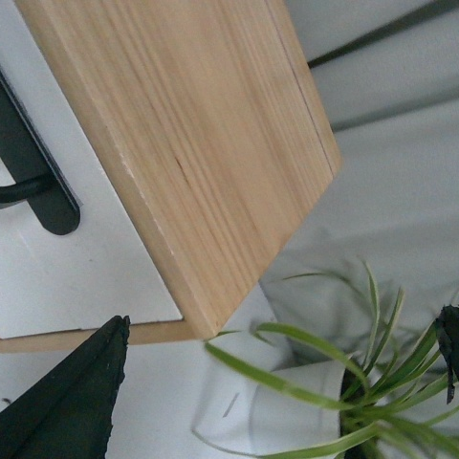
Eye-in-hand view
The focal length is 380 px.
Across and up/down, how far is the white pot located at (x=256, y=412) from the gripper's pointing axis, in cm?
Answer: right by 1.6, down by 36.7
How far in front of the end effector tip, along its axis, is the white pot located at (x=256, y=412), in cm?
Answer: 22.7
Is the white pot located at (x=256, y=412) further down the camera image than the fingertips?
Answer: yes
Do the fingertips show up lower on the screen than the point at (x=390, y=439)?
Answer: no
